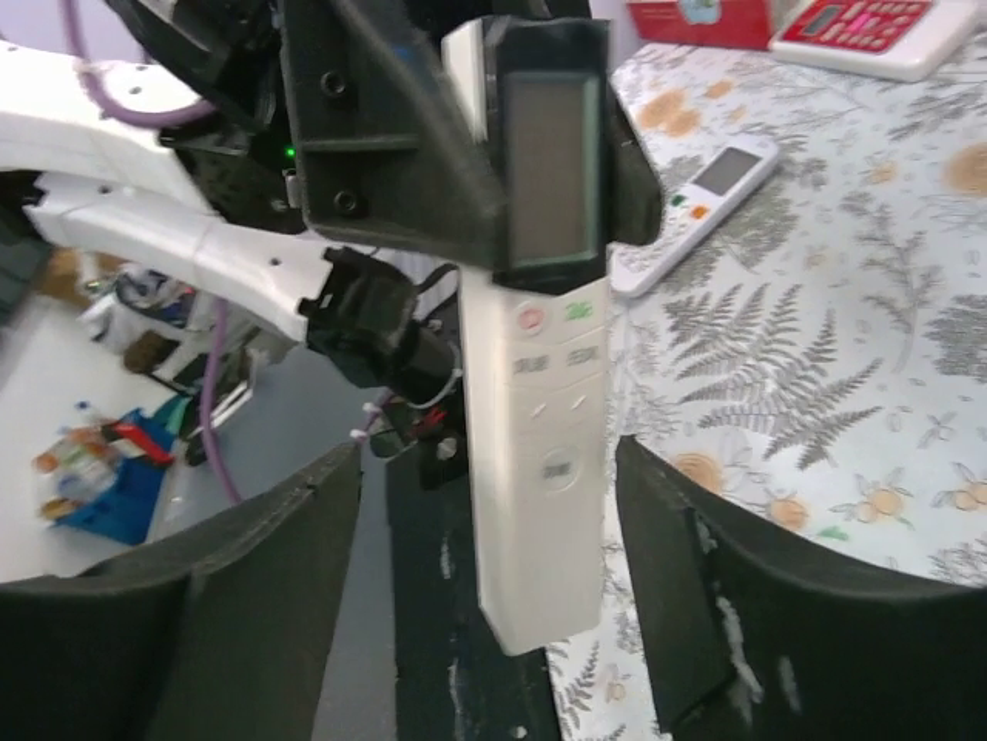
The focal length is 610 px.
1. Looking at this frame, should the TCP go left to align with the slim white remote control at pixel column 725, row 184? Reply YES or NO.
NO
2. how much further does the gripper need to advance to be level with the slim white remote control at pixel column 725, row 184
roughly 289 millimetres
